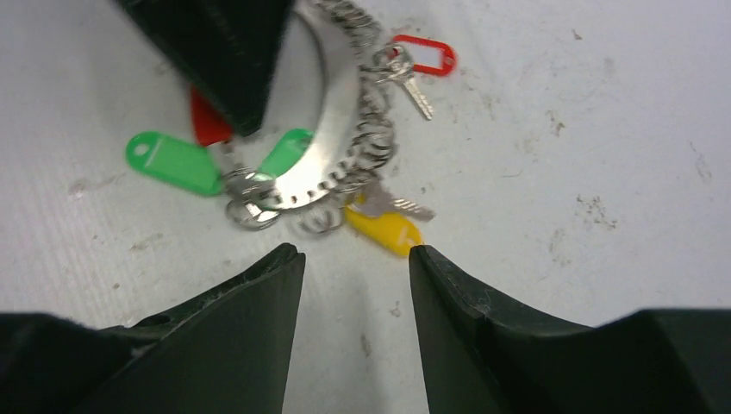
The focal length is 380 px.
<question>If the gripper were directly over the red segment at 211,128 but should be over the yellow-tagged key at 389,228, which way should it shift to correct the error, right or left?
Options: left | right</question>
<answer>right</answer>
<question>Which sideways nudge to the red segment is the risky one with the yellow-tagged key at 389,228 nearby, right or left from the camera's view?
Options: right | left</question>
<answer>right</answer>
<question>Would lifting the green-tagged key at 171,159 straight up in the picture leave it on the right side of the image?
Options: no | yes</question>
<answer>no</answer>
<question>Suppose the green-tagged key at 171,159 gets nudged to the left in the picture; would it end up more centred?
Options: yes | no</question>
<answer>no</answer>
